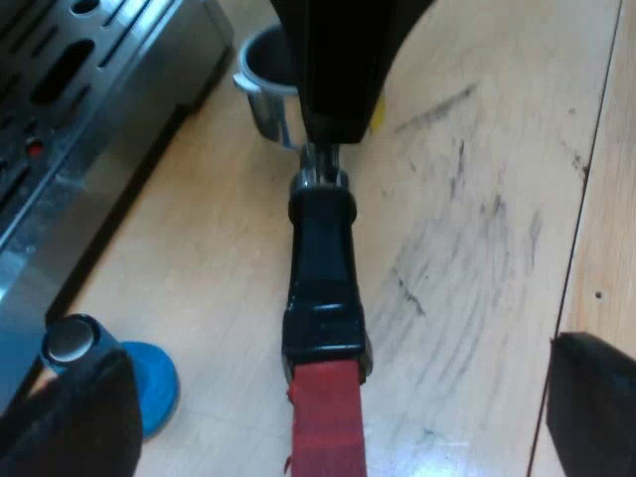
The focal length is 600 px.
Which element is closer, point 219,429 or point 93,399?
point 93,399

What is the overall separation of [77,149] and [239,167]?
96mm

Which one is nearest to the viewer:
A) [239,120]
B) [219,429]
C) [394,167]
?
[219,429]

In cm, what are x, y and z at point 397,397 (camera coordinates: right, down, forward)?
(3.4, 6.9, 29.0)

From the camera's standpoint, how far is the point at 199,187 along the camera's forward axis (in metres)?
0.370

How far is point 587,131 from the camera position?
0.366 metres

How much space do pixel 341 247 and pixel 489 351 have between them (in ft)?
0.431

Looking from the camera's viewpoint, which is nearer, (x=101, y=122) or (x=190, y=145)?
(x=101, y=122)

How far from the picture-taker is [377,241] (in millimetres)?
338

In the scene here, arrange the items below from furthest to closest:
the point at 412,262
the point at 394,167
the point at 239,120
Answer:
1. the point at 239,120
2. the point at 394,167
3. the point at 412,262

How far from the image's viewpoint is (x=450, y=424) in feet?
0.923

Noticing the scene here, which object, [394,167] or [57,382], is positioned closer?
[57,382]

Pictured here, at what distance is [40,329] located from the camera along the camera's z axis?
30.1 cm

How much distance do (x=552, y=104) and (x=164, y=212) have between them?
248 mm

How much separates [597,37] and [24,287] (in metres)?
0.383

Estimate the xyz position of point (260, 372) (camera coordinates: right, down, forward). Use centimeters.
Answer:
(-3.3, 6.0, 30.3)

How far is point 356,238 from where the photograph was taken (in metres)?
0.340

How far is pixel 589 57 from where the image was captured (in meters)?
0.399

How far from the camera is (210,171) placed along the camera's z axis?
1.235 feet

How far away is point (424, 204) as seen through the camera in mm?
349

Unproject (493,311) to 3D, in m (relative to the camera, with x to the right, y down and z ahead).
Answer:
(0.086, 0.030, 0.309)

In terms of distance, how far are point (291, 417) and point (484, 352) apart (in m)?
0.100
